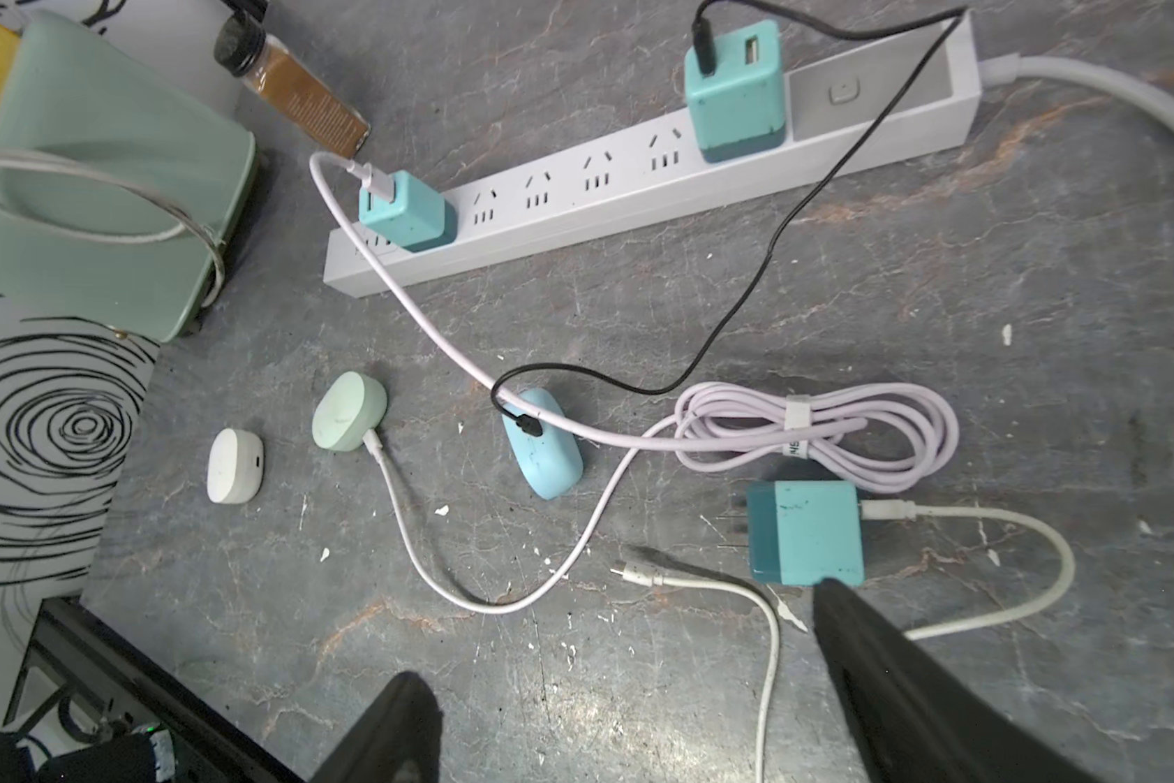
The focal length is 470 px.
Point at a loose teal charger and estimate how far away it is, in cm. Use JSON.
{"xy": [804, 533], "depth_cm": 21.0}
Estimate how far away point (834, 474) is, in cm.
23.8
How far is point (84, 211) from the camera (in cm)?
41.5
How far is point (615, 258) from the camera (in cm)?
32.9
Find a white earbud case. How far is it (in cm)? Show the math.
Pixel: (234, 464)
Endpoints: (231, 504), (239, 429)
Apparent size = √((239 − 231)² + (504 − 429)²) = 75 px
Actual size ≈ 6.0 cm
Distance = focal length × actual size / apparent size = 470 × 6.0 / 75 = 37.6 cm
